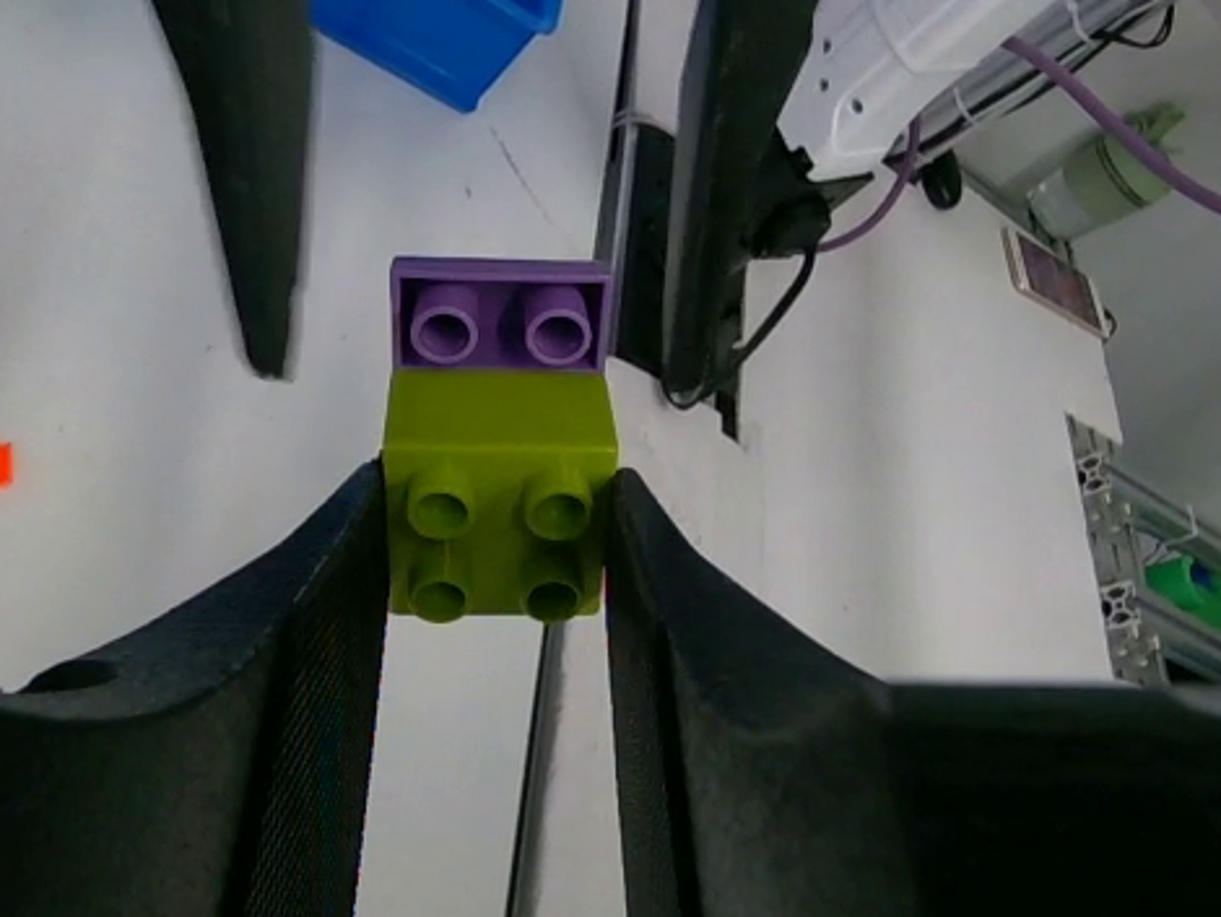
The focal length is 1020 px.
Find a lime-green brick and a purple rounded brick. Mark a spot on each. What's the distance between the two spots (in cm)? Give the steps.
Lime-green brick: pixel (500, 461), depth ≈ 13.5 cm
Purple rounded brick: pixel (448, 307), depth ≈ 14.1 cm
Gap across the image ≈ 2.2 cm
Depth gap = 14.1 - 13.5 = 0.6 cm
Total distance = √(gap across the image² + depth gap²) = √(2.2² + 0.6²) = 2.3 cm
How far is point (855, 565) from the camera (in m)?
0.664
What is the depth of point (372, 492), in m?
0.131
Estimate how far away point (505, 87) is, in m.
0.651
